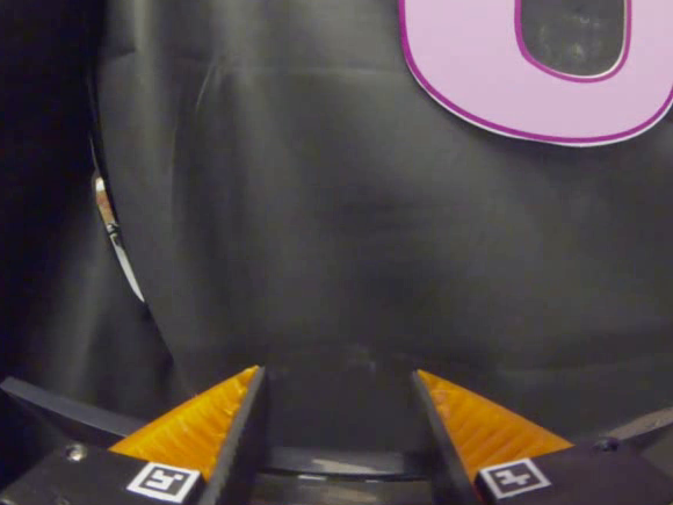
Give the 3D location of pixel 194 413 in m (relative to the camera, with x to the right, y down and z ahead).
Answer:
(-0.049, 0.064, 0.113)

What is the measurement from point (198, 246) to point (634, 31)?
0.460 m

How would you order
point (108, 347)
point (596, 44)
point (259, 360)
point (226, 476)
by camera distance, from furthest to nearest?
point (259, 360), point (108, 347), point (596, 44), point (226, 476)

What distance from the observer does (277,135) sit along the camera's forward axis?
12.56 inches

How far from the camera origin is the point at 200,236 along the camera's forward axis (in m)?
0.328

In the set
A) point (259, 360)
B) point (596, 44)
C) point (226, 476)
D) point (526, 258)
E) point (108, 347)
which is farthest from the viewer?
point (259, 360)

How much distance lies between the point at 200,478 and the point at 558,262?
371 mm

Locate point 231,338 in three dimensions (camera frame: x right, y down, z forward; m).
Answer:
(-0.113, 0.107, 0.391)

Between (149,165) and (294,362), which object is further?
(294,362)

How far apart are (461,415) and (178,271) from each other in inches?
11.72

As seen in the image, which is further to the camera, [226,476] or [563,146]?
[563,146]

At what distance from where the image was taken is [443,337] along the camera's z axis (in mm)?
408

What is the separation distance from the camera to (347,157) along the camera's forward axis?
326mm

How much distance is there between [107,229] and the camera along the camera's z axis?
0.988 ft

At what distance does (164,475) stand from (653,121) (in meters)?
0.417

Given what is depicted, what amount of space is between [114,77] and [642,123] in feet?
1.513

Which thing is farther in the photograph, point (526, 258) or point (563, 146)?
point (526, 258)

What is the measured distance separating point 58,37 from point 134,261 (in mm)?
240

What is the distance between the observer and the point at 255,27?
26.6 cm

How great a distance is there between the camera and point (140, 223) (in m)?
0.311

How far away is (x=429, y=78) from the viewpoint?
0.281m

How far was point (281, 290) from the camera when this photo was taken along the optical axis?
1.302ft

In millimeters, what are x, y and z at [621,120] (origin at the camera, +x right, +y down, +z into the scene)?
(253, -130, 247)
